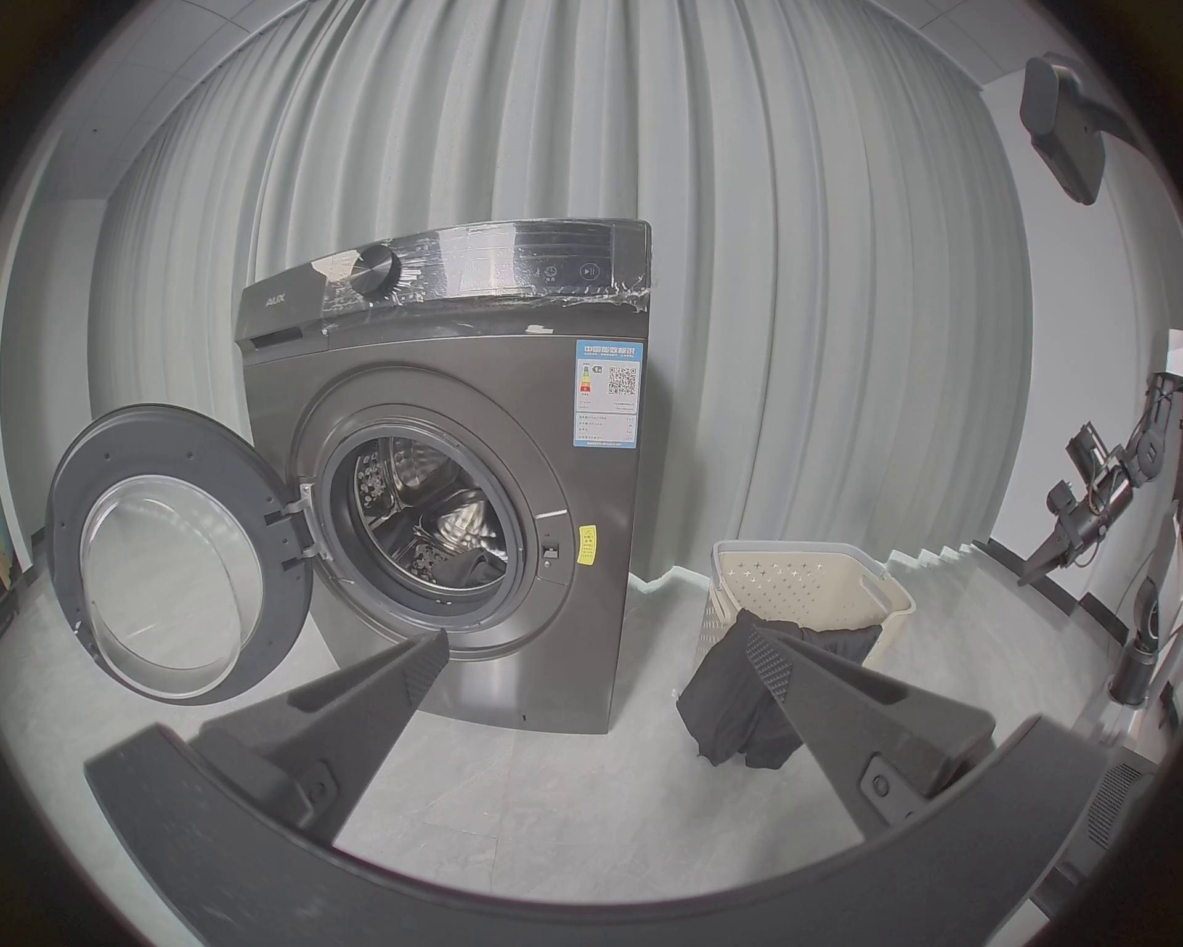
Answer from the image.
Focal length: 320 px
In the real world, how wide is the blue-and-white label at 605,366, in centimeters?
6.6 cm or so.
